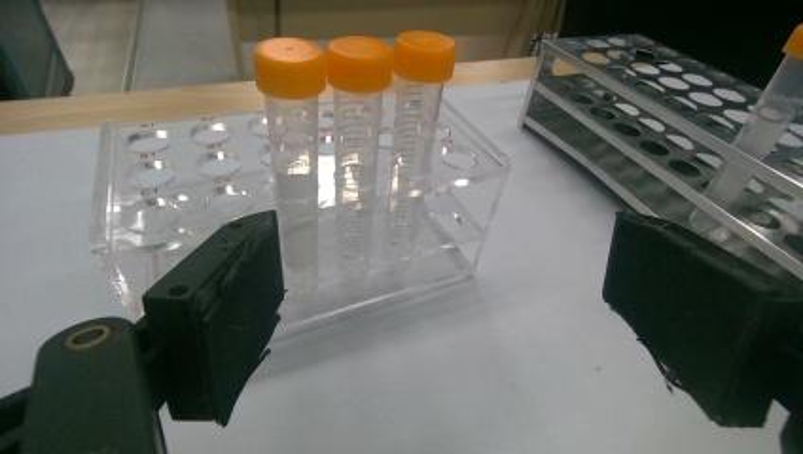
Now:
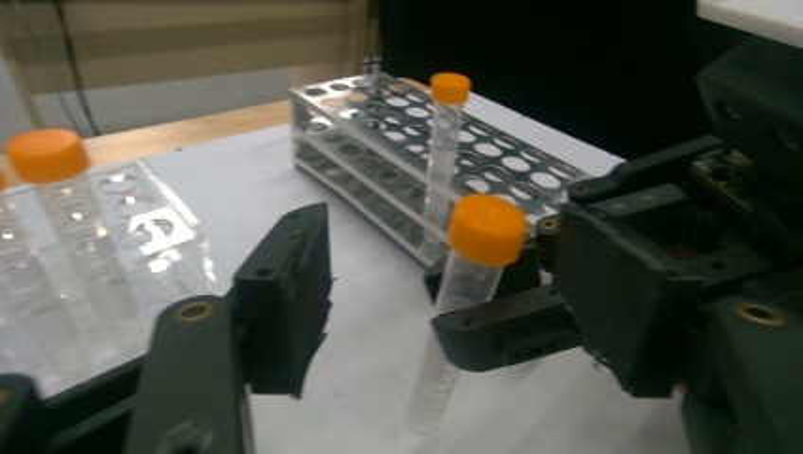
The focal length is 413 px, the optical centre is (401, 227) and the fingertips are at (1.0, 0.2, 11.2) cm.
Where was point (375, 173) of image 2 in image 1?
[635, 141]
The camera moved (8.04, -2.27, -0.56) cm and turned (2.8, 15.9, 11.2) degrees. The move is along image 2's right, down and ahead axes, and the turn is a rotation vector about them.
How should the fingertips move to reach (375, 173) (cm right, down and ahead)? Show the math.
Same point in image 1: (635, 141)
Lens distortion: small
Corrected for the turn = (635, 141) rotated by (-2.8, -15.9, -11.2) degrees = (484, 141)
Parallax in x = 484 − 375 = 109 px
Pixels from centre = 484 − 401 = 83 px
Depth = (focal length × move right − pixels from centre × move ahead) ÷ parallax = (413 × 8.04 − 83 × (-0.56)) ÷ 109 = (3320.52 − (-46.48)) ÷ 109 = 3367 ÷ 109 = 30.9 cm
Right of the camera = (x − centre x) × depth ÷ focal length = (375 − 401) × 30.9 ÷ 413 = -1.9 cm
Down from the camera = (y − centre y) × depth ÷ focal length = (173 − 227) × 30.9 ÷ 413 = -4.0 cm
From the fingertips = (right, down, depth) − fingertips = (-1.9, -4.0, 30.9) − (1.0, 0.2, 11.2) = (-2.9, -4.2, 19.7) cm
If I closed now, would that point be between the fingertips? no
